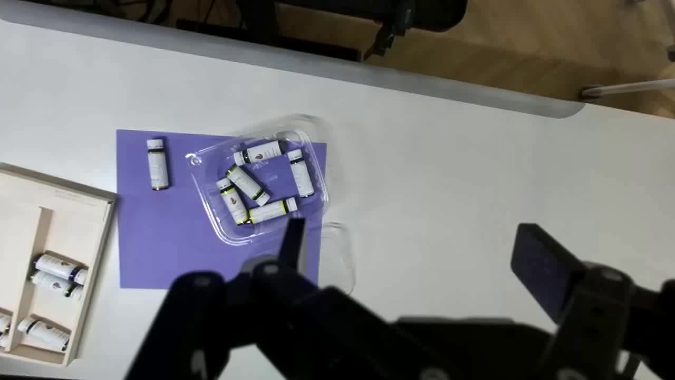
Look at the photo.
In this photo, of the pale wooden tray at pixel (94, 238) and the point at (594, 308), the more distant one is the pale wooden tray at pixel (94, 238).
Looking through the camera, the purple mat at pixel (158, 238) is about 630 millimeters away.
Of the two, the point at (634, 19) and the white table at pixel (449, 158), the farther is the point at (634, 19).
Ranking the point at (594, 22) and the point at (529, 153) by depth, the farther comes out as the point at (594, 22).
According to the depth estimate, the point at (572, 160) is 705 millimeters from the camera.
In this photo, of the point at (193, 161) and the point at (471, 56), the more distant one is the point at (471, 56).
